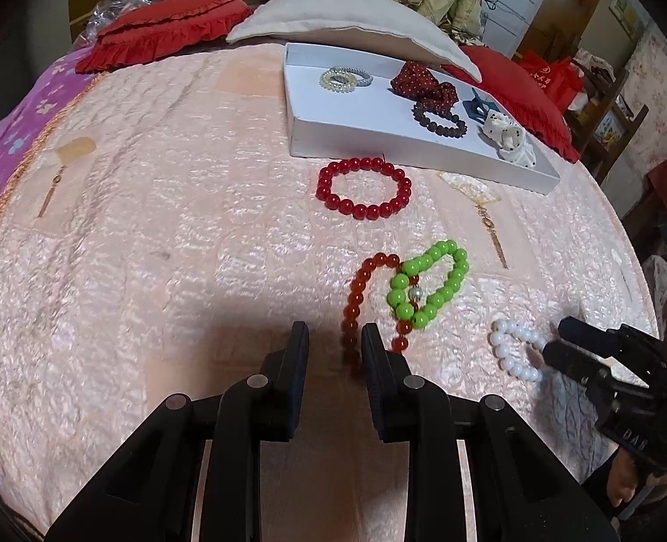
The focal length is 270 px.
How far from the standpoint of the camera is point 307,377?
0.118 m

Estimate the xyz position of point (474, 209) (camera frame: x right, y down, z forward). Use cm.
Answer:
(12.0, -5.2, 20.4)

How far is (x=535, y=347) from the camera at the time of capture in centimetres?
15.3

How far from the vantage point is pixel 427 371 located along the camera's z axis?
5.17 inches

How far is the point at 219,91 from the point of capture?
0.214 m

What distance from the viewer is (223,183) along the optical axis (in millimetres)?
159

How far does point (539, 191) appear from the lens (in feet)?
0.849

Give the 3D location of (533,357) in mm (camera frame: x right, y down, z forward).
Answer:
(145, 63, 149)

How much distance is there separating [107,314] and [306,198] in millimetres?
139

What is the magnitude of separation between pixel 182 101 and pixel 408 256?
25.5 centimetres

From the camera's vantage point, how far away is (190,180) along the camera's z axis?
0.155m

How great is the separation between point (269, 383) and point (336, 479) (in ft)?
0.223

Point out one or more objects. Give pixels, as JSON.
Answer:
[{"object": "orange-red bead bracelet", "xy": [352, 308]}]

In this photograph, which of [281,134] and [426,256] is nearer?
[426,256]

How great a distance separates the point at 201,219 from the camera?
0.144 meters

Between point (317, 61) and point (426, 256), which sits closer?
point (426, 256)

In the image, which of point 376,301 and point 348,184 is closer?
point 376,301

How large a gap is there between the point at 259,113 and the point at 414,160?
0.141 m
